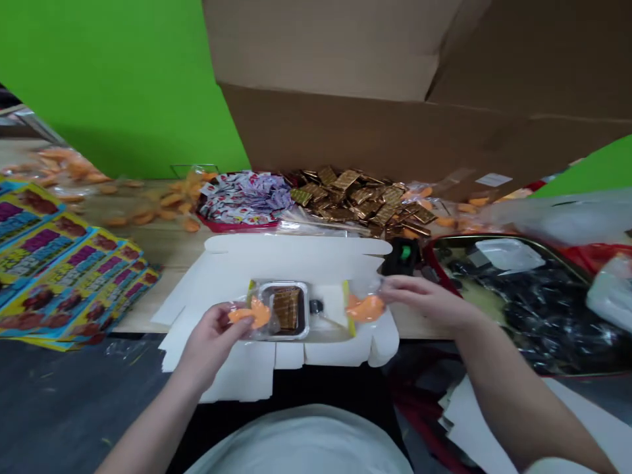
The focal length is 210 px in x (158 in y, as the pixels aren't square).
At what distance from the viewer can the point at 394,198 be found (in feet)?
2.12

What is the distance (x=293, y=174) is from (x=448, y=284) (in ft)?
1.90

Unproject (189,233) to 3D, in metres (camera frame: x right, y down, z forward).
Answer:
(-0.348, -0.014, 0.559)

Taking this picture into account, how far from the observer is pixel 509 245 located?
0.54 metres

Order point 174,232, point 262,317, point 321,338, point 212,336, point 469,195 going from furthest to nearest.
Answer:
1. point 469,195
2. point 174,232
3. point 321,338
4. point 262,317
5. point 212,336

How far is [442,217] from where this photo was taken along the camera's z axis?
679 millimetres

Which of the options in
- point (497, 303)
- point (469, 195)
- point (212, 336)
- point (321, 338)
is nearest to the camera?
point (212, 336)

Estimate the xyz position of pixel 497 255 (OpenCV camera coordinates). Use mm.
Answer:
(453, 63, 538)

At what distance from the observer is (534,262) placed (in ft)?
1.66

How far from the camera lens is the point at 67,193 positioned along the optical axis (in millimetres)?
636

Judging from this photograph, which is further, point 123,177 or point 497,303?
point 123,177

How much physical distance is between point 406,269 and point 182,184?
2.473 ft

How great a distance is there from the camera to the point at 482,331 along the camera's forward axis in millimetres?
249

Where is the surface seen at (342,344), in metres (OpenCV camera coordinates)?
(0.047, 0.260, 0.379)

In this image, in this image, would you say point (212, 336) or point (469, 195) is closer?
point (212, 336)

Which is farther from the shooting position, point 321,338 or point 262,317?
point 321,338

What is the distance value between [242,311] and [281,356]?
6.18 inches

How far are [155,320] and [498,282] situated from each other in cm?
76.1

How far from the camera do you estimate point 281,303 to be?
398mm

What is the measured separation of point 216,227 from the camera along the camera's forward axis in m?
0.57

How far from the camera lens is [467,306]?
257 millimetres

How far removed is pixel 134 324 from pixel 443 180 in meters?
0.91

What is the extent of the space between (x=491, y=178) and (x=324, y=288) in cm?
62.9
